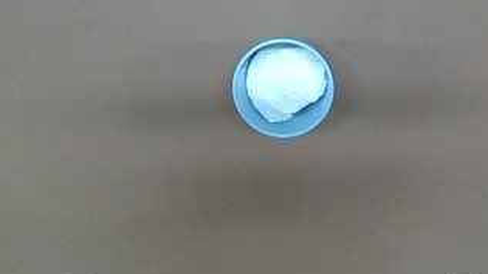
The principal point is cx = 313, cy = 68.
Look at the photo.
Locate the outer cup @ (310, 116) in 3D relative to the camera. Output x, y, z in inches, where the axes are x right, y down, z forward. -0.1, 1.6, 19.9
